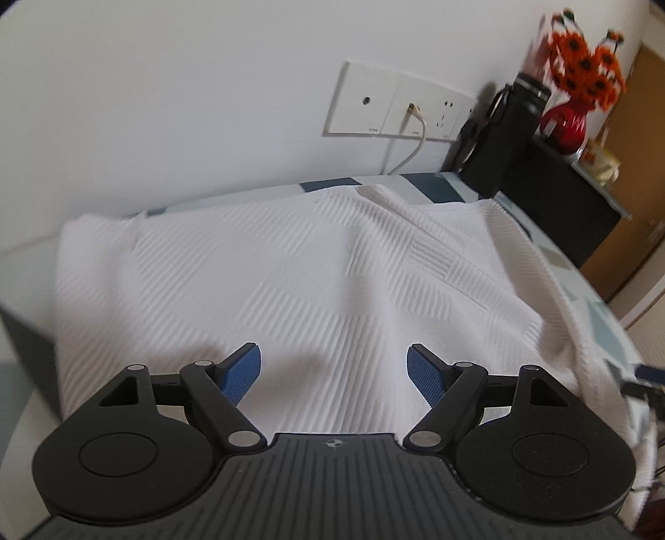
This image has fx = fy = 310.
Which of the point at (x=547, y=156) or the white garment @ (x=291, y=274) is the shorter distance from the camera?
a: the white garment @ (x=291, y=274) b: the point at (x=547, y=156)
a
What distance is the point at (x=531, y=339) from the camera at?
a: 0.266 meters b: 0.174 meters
a
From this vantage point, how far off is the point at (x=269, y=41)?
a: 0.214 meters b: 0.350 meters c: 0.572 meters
a
